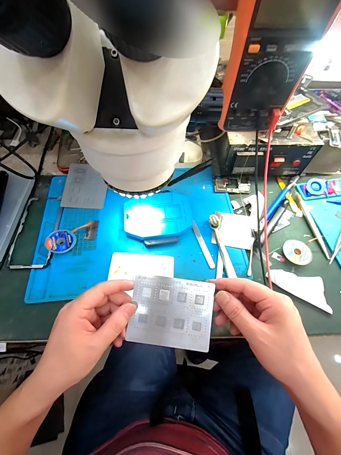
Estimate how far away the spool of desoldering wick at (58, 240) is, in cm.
35.8
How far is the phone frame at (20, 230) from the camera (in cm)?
37.3
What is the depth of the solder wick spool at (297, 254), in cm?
35.6
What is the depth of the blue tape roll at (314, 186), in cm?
41.7
